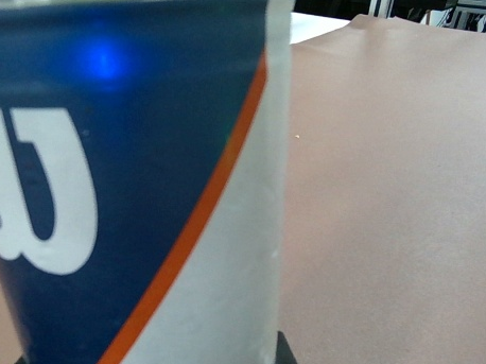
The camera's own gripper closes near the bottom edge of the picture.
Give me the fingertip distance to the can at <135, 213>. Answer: approx. 11.1 centimetres
